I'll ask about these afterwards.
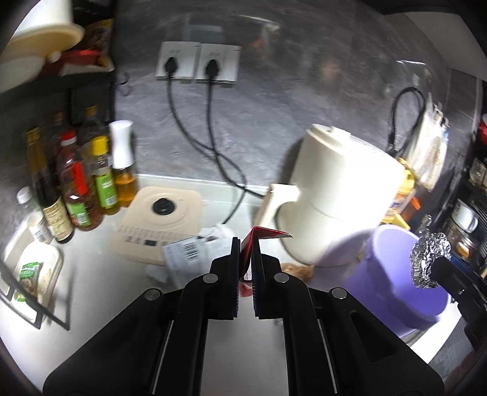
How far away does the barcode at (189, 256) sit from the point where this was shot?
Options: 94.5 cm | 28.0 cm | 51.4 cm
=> 28.0 cm
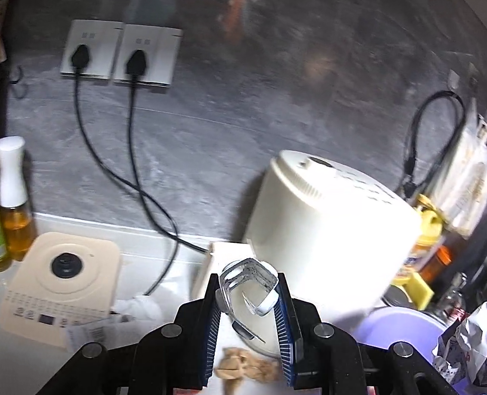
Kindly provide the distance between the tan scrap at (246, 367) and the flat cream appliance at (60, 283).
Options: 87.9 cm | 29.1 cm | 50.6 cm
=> 29.1 cm
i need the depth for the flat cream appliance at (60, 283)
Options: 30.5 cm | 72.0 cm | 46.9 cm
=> 30.5 cm
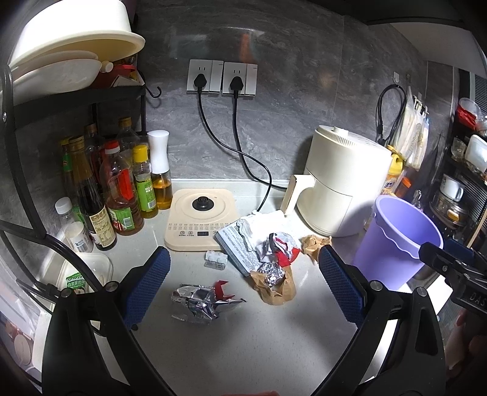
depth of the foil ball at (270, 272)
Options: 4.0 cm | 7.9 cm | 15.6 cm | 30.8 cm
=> 30.8 cm
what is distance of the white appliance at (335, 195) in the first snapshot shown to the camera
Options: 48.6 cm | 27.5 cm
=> 27.5 cm
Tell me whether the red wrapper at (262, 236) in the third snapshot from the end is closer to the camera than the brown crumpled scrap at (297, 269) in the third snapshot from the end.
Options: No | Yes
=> Yes
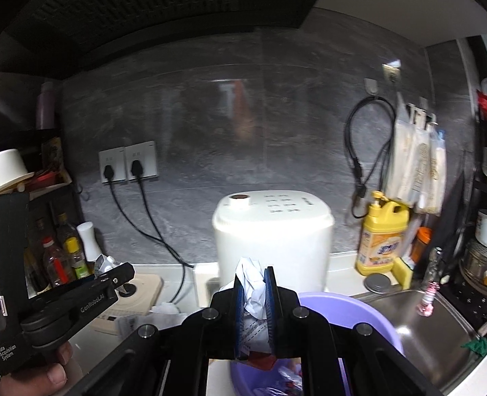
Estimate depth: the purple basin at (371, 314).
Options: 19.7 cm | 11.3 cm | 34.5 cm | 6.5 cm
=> 19.7 cm
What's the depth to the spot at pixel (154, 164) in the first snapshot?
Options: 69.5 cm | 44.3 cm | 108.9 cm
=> 44.3 cm
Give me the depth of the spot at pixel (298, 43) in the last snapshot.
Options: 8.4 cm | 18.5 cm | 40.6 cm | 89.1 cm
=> 40.6 cm
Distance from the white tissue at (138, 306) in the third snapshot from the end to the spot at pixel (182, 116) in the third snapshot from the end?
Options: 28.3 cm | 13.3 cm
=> 28.3 cm
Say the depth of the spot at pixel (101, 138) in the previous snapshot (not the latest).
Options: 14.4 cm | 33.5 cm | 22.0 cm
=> 33.5 cm
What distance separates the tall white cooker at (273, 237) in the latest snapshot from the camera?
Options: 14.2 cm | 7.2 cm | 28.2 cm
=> 28.2 cm
